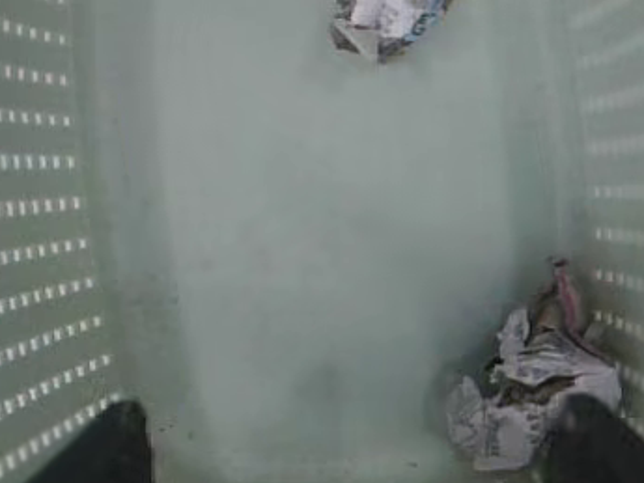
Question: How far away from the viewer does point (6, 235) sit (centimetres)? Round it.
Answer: 21

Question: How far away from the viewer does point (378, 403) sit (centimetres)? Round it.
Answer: 25

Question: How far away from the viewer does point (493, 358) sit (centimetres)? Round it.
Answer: 24

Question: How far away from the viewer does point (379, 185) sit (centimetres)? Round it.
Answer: 24

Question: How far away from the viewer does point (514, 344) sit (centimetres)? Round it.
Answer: 23

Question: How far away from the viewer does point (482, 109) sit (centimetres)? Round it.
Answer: 24

